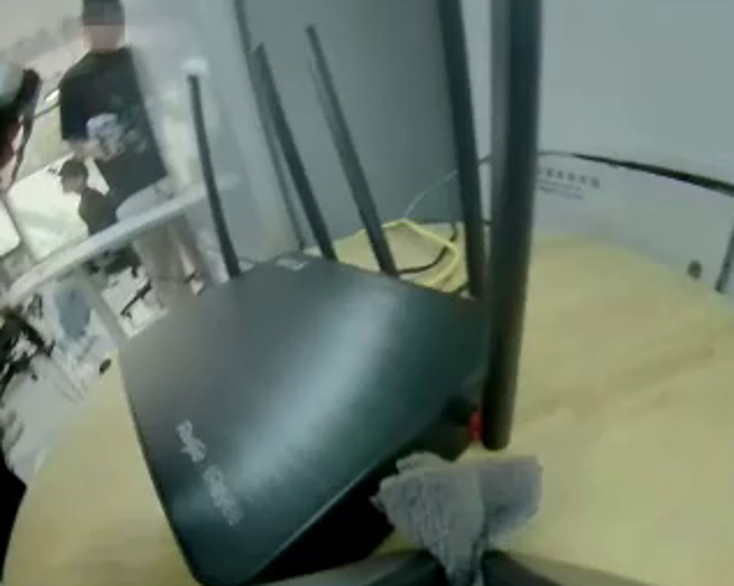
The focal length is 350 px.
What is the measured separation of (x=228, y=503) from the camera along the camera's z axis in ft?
0.364

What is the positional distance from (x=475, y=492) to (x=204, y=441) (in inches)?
4.57

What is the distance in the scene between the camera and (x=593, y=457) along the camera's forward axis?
12.5cm

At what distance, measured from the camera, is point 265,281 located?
0.284 m

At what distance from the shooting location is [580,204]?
373 mm

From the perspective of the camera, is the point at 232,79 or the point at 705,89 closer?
the point at 705,89

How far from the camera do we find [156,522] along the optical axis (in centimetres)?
16.1

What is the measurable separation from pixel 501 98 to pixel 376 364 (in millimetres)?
115

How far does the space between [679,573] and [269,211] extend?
1.873 ft

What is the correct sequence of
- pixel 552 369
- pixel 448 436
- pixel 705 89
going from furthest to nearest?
pixel 705 89, pixel 552 369, pixel 448 436

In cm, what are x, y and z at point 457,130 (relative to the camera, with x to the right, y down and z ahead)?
(4.0, -8.1, 16.7)

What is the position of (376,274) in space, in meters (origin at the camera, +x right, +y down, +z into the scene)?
(0.006, -0.012, 0.240)

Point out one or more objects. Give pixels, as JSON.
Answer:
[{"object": "small grey cloth", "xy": [457, 496]}]

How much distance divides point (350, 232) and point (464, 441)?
0.513m

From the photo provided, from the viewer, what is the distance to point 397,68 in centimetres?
58.8

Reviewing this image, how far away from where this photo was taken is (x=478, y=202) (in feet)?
0.589

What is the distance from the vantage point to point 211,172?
0.310m

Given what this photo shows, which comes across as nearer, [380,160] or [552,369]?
[552,369]
